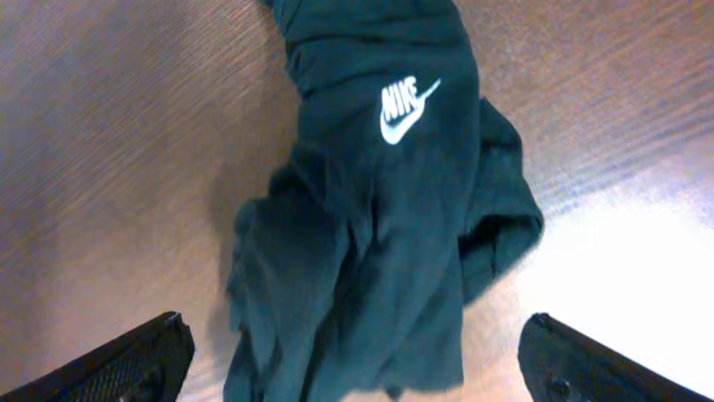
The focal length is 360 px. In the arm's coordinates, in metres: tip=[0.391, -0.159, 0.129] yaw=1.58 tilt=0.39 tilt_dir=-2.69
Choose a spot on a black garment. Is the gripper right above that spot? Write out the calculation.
Black garment: pixel (397, 218)
Where the gripper would land: (382, 262)
Gap right in the picture: about 0.007 m
Gap up in the picture: about 0.022 m
Picture right, in the arm's axes = (cos(yaw), sin(yaw)) = (cos(1.58), sin(1.58)) = (-0.009, 1.000)
Picture up, in the arm's axes = (-sin(yaw), cos(yaw)) = (-1.000, -0.009)
Move = gap right * picture right + gap up * picture up = 0.007 * (-0.009, 1.000) + 0.022 * (-1.000, -0.009) = (-0.022, 0.007) m
Target = tip + move = (0.391, -0.159) + (-0.022, 0.007) = (0.369, -0.152) m
Distance to move = sqrt((-0.022)^2 + 0.007^2) = 0.023 m
Lined up (within 0.02 m)? 0.023 >= 0.02, so no
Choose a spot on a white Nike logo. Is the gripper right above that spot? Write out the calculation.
White Nike logo: pixel (399, 99)
Where the gripper would land: (382, 262)
Gap right in the picture: about 0.007 m
Gap up in the picture: about 0.076 m
Picture right, in the arm's axes = (cos(yaw), sin(yaw)) = (cos(1.58), sin(1.58)) = (-0.009, 1.000)
Picture up, in the arm's axes = (-sin(yaw), cos(yaw)) = (-1.000, -0.009)
Move = gap right * picture right + gap up * picture up = 0.007 * (-0.009, 1.000) + 0.076 * (-1.000, -0.009) = (-0.076, 0.006) m
Target = tip + move = (0.391, -0.159) + (-0.076, 0.006) = (0.315, -0.153) m
Distance to move = sqrt((-0.076)^2 + 0.006^2) = 0.076 m
Lined up (within 0.02 m)? 0.076 >= 0.02, so no
